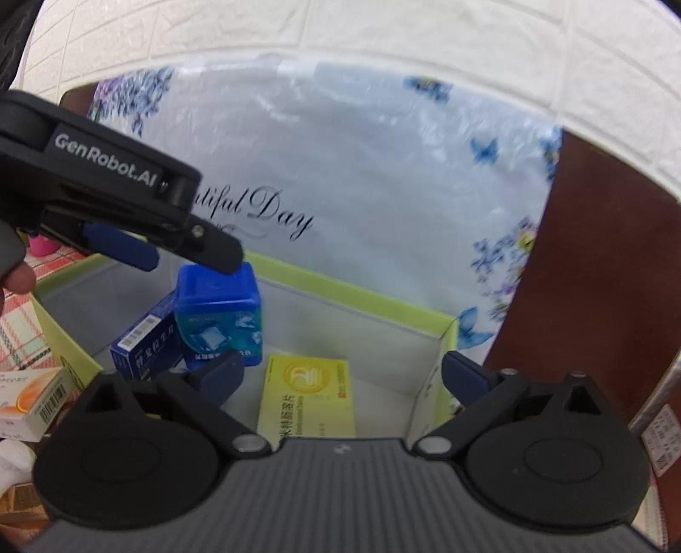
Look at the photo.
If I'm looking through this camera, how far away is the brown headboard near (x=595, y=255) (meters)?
Looks like 0.171 meters.
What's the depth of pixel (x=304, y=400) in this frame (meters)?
Maybe 0.213 meters.
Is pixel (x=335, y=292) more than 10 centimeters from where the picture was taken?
Yes.
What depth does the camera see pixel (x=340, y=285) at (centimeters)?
23.3 centimeters or so.
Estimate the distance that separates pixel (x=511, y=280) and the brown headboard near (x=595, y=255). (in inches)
The distance is about 2.8 inches.
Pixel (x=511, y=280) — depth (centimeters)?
19.9 centimeters, roughly.
